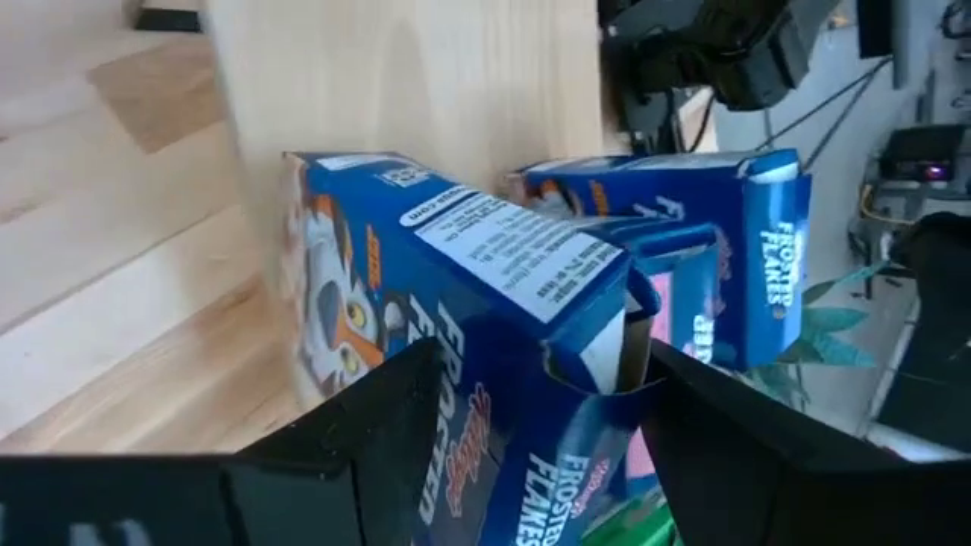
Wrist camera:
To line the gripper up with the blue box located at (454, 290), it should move 1.7 centimeters left and 1.9 centimeters up.
